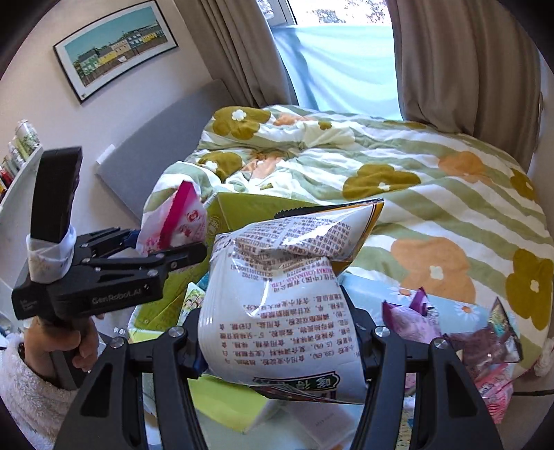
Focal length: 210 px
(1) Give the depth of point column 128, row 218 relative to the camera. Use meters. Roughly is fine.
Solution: 1.09
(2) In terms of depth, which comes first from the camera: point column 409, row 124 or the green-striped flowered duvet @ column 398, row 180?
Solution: green-striped flowered duvet @ column 398, row 180
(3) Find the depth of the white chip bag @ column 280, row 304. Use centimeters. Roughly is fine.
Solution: 8
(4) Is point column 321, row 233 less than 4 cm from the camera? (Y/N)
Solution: N
